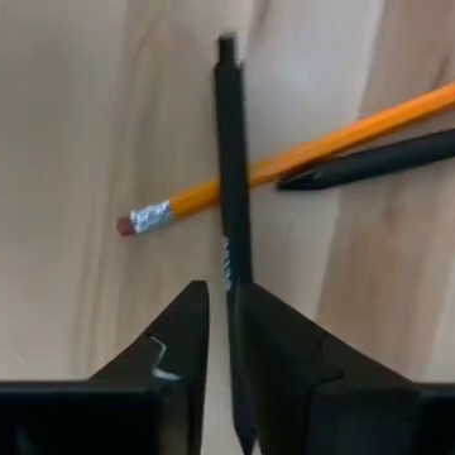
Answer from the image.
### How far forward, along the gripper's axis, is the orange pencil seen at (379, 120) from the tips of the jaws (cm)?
About 4.8 cm.

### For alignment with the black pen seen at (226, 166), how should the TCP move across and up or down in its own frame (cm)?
Right by 0.2 cm and up by 2.8 cm.

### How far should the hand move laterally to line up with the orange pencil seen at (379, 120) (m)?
Right by 0.054 m.

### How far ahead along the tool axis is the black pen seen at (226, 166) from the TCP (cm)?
About 4.4 cm.

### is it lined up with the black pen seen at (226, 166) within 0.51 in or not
No.

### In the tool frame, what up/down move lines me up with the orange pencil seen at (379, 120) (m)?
Up by 0.043 m.

